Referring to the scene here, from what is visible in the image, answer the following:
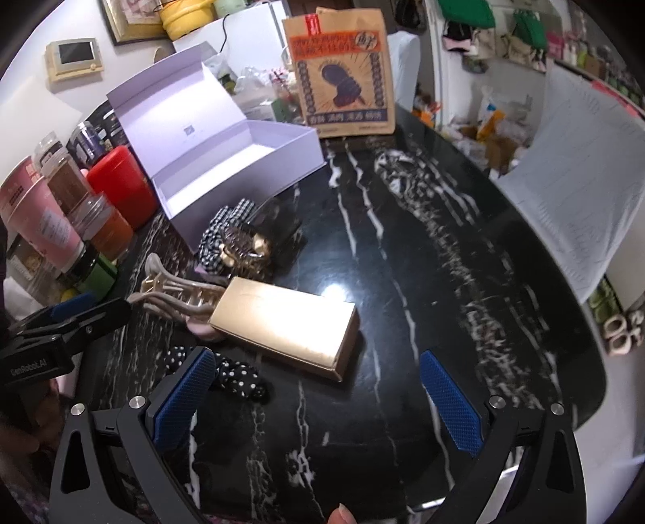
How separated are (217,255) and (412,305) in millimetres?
172

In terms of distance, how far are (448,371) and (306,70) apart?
16.70 inches

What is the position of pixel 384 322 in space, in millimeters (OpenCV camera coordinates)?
(51, 36, 181)

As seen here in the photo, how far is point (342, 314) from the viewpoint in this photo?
0.149 meters

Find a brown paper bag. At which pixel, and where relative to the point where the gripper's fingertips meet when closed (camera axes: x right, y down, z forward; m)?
(343, 69), offset (0.038, -0.357, 0.157)

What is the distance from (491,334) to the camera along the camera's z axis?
0.152 meters

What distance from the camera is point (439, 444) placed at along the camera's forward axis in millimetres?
119

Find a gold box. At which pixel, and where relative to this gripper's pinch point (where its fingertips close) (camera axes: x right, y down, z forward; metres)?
(286, 323), offset (-0.021, -0.006, 0.026)

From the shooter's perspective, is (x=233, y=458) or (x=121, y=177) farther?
(x=121, y=177)

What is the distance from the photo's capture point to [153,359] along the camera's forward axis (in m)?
0.202

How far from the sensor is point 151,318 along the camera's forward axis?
235 millimetres

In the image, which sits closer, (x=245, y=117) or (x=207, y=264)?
(x=207, y=264)

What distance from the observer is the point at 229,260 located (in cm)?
20.4

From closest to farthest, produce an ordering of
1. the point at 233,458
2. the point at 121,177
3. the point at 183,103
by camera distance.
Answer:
1. the point at 233,458
2. the point at 121,177
3. the point at 183,103

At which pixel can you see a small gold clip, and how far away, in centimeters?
(246, 246), 20.8 centimeters

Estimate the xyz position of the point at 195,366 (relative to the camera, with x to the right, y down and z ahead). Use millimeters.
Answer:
(-50, 37, 88)

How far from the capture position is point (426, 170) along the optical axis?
11.26 inches

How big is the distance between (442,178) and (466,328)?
0.201 metres

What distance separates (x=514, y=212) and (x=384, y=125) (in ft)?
0.838

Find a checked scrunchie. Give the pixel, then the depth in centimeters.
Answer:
(212, 242), 21.4 centimeters

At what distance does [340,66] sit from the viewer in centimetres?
28.3

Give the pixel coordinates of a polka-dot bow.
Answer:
(238, 377)
